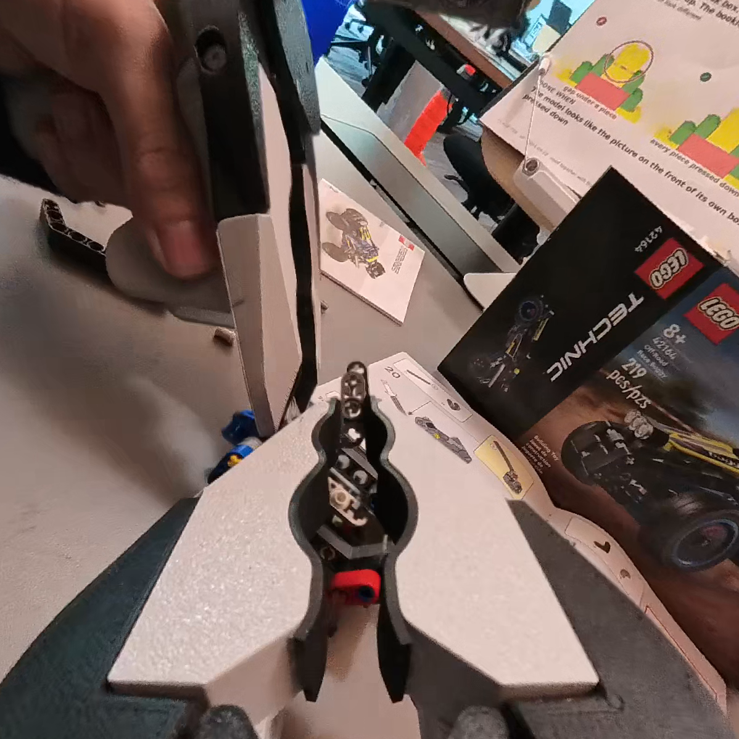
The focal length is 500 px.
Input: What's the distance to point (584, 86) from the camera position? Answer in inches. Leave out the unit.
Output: 15.7
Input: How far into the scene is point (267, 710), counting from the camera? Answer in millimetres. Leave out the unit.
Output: 66
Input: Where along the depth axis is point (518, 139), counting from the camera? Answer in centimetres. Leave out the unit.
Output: 40.1
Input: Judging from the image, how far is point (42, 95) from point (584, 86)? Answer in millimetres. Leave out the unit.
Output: 360
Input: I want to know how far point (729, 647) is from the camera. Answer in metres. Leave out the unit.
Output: 0.256
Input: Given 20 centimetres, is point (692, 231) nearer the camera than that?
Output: No
